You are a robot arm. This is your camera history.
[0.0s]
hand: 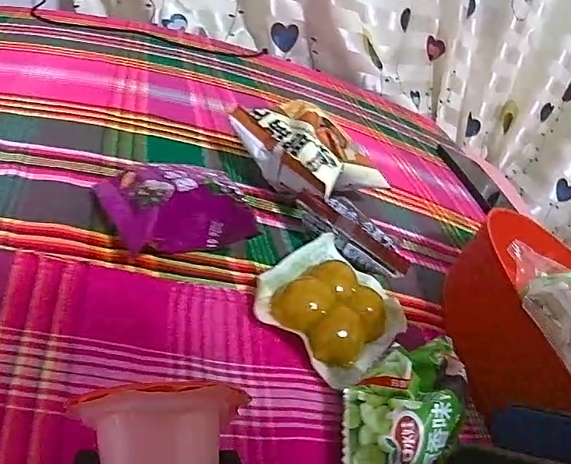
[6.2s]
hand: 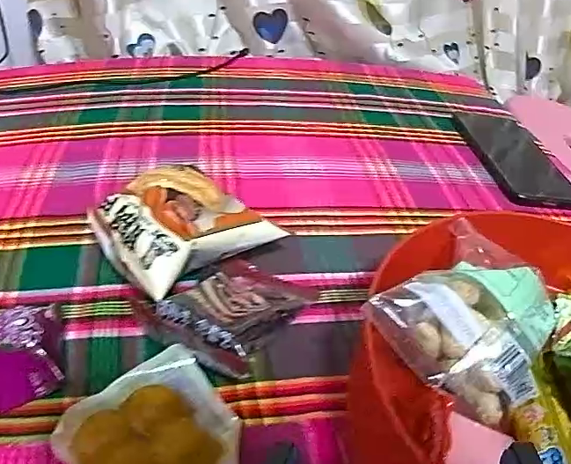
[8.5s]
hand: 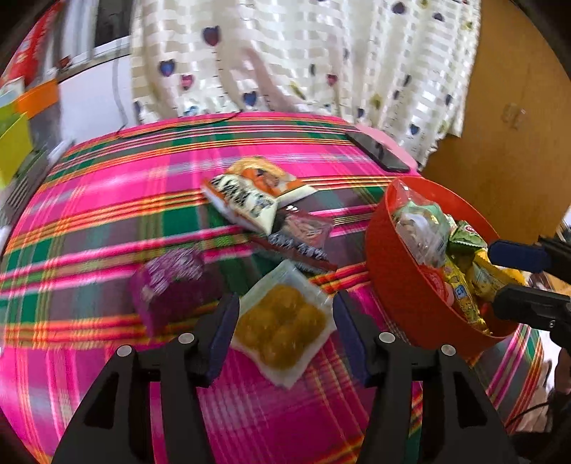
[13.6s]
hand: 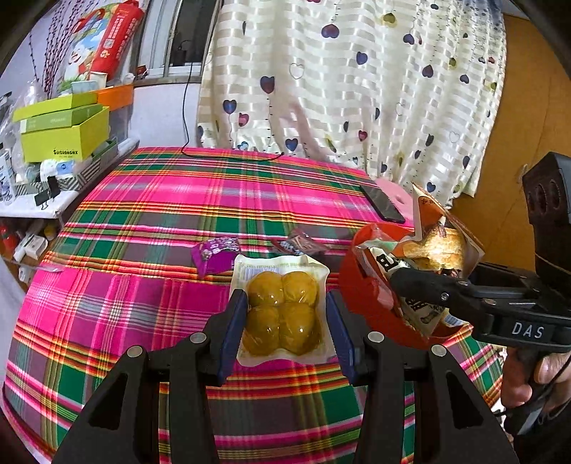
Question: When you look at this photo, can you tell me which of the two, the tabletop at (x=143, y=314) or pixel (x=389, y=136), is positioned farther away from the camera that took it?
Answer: pixel (x=389, y=136)

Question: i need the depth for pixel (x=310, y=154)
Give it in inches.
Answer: 28.6

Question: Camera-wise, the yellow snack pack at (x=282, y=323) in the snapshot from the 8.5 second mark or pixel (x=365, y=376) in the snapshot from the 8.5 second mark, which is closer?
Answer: pixel (x=365, y=376) in the snapshot from the 8.5 second mark

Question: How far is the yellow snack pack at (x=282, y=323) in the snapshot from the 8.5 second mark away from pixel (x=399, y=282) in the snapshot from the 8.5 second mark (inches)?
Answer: 3.6

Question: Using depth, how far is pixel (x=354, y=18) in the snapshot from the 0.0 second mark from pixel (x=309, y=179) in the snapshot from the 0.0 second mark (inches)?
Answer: 20.3

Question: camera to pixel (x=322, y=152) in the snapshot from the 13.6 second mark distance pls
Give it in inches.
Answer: 27.3

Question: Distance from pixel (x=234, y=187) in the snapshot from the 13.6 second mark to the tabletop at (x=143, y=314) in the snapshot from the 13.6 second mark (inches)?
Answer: 12.2

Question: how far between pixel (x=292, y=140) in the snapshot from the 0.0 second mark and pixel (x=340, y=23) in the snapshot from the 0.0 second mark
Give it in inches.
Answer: 18.7

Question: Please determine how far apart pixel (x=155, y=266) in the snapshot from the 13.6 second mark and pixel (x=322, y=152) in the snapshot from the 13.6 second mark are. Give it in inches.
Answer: 24.8

